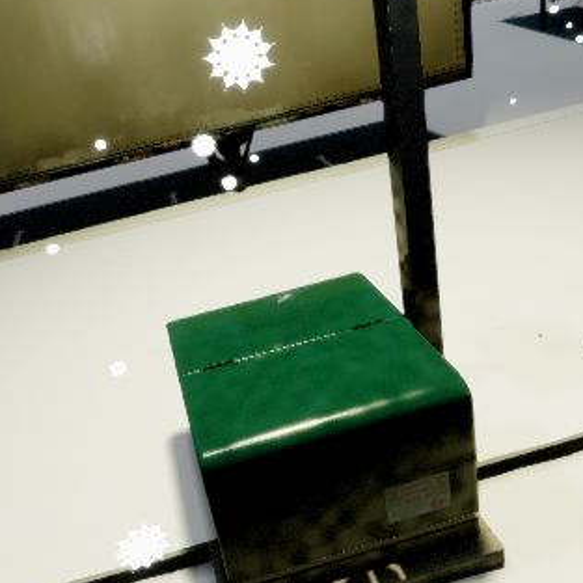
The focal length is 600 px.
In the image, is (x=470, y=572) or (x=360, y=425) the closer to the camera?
(x=360, y=425)

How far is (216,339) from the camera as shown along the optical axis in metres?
3.74

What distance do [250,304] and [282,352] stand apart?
1.89 feet

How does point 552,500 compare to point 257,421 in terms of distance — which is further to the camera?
point 552,500

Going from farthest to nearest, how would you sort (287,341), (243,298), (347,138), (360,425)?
(347,138)
(243,298)
(287,341)
(360,425)

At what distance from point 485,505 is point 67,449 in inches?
109

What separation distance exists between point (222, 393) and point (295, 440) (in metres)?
0.48

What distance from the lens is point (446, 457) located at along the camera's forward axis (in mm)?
3375

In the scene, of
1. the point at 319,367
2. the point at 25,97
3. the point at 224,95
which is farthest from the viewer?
the point at 224,95

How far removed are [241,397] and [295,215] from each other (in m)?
4.52

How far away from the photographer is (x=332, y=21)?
746cm

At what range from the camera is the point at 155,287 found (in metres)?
6.39

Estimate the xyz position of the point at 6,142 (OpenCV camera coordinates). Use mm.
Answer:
(-3581, -1844, 6830)

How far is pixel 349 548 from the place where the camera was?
3475mm

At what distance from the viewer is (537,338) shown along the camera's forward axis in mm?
5069

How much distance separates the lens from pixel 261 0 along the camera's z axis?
7043 millimetres

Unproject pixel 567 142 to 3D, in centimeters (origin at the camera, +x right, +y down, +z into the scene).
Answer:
(352, -202, 838)

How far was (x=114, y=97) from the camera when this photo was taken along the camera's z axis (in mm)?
7010

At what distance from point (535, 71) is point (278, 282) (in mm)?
9291

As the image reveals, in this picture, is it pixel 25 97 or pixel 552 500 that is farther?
pixel 25 97

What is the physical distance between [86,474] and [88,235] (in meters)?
4.26

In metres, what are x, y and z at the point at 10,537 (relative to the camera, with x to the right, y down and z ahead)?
(-1.81, 1.55, 3.87)

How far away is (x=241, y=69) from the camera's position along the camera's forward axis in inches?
54.8
